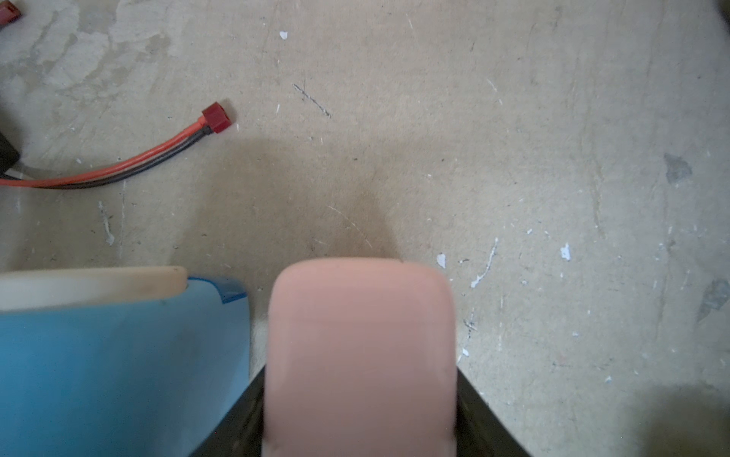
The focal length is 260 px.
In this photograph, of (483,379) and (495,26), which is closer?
(483,379)

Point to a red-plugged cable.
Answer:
(215, 117)

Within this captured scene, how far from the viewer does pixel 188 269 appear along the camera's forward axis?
0.145 meters

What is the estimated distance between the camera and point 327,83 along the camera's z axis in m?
0.160

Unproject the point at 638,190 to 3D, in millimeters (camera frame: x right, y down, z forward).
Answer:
(164, -19, 152)

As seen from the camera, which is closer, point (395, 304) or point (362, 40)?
point (395, 304)

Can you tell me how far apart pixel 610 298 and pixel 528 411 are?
2.95 inches

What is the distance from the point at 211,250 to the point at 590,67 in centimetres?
25.5

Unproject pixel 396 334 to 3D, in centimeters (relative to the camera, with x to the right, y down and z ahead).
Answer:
(0.9, 2.6, 6.4)

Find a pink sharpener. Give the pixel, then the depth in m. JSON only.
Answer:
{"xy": [361, 336], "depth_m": 0.064}

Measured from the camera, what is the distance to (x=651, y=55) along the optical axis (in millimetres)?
163

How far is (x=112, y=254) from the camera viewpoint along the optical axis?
0.481 feet

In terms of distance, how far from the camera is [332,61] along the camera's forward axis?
0.162 metres

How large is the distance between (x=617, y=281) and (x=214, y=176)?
0.787ft

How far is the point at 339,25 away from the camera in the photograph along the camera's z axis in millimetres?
165

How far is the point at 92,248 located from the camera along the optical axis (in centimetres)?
14.7

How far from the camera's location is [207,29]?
0.541 feet

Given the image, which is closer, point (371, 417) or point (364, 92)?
point (371, 417)

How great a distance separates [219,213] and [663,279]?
0.257 meters
